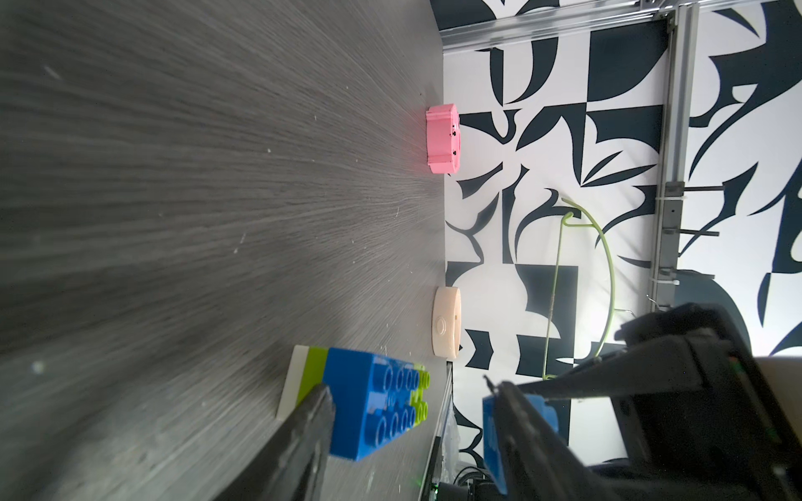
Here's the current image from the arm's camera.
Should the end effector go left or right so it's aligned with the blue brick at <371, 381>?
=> Easy: left.
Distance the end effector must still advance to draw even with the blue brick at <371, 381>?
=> Close to 9 mm.
